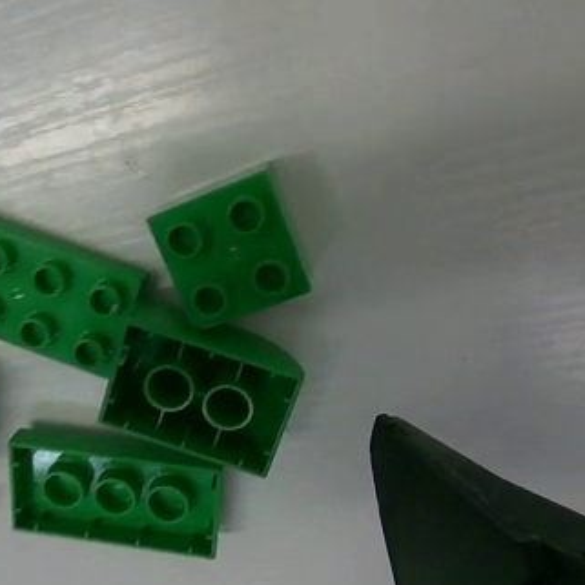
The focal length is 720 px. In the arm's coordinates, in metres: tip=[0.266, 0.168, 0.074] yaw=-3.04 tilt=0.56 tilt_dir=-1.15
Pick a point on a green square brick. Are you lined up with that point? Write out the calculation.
Green square brick: pixel (228, 248)
Going straight down, the gripper lands at: (204, 368)
Error right in the image ~ 0.006 m
Error up in the image ~ 0.032 m
Image right, in the arm's axes = (cos(yaw), sin(yaw)) = (cos(-3.04), sin(-3.04)) = (-0.995, -0.101)
Image up, in the arm's axes = (-sin(yaw), cos(yaw)) = (0.101, -0.995)
Move = error right * image right + error up * image up = 0.006 * (-0.995, -0.101) + 0.032 * (0.101, -0.995) = (-0.003, -0.032) m
Target = tip + move = (0.266, 0.168) + (-0.003, -0.032) = (0.263, 0.136) m
Length of the move = sqrt((-0.003)**2 + (-0.032)**2) = 0.032 m
Lined up (within 0.02 m)? 0.032 >= 0.02, so no
